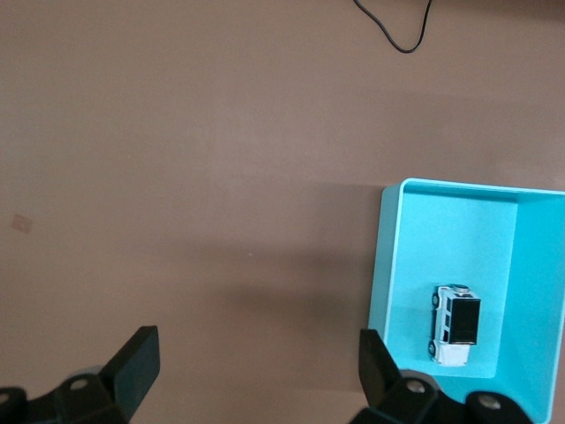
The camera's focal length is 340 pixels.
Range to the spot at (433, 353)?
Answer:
About 54.3 centimetres from the camera.
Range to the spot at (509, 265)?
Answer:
About 55.1 centimetres from the camera.
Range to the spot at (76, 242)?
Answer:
About 52.4 centimetres from the camera.
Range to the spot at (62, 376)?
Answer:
About 53.7 centimetres from the camera.
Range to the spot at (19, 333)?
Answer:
About 53.0 centimetres from the camera.
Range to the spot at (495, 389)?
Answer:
About 54.5 centimetres from the camera.
